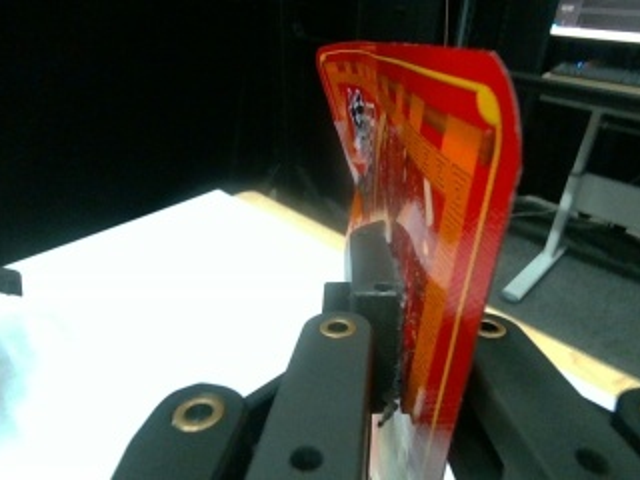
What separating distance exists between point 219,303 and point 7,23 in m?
1.003

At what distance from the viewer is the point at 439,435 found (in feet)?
0.211

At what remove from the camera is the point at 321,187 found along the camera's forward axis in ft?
6.091

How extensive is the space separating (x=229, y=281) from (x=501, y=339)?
556 millimetres

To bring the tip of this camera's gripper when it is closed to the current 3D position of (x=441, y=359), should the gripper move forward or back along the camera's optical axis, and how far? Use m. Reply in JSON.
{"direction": "back", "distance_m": 0.050}

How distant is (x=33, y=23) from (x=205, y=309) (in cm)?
101.4

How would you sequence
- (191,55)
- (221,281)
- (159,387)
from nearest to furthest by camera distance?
(159,387) → (221,281) → (191,55)

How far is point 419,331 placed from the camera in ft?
0.238

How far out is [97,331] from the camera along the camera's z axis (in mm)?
521

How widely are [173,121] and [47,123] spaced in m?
0.375

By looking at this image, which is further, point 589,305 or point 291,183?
point 291,183

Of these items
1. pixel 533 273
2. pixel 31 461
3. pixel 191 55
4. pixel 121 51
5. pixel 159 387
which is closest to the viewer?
pixel 31 461

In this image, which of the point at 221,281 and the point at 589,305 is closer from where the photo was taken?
the point at 221,281

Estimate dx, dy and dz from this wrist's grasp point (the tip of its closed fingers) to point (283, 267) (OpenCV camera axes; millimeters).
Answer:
(-67, 32, 520)

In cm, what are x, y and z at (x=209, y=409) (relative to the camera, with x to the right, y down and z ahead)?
(-1.5, 2.3, 6.0)

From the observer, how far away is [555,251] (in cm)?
170.6

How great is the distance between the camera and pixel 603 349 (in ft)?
4.399

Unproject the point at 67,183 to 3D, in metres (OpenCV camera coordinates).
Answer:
(-0.732, -0.166, 1.296)

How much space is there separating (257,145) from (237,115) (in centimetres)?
15.4

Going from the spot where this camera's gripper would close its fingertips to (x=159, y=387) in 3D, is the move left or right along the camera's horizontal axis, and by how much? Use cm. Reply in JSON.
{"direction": "left", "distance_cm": 17.9}

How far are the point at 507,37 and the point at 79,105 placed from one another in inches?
64.83

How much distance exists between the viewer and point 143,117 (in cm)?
139.5

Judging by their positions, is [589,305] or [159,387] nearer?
[159,387]

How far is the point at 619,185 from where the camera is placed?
1.458 meters

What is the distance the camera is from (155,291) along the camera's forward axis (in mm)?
585

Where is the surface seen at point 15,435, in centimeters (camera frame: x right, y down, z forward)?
(-27.6, 17.7, 40.8)

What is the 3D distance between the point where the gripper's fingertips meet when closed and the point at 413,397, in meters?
0.042
